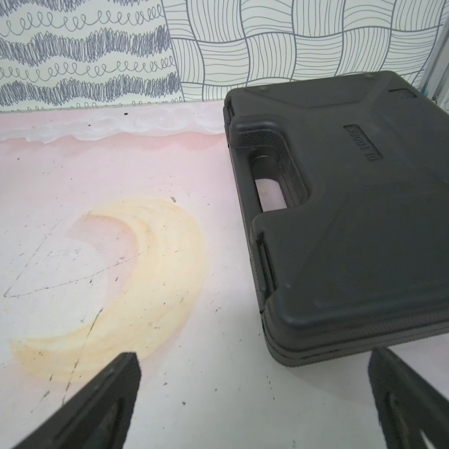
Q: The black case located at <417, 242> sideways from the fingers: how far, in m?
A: 0.087 m to the right
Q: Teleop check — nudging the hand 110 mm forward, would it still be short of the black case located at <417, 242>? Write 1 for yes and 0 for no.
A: 0
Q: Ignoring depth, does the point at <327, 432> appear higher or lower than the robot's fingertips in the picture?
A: lower
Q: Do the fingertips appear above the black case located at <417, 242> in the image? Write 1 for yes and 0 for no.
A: 0
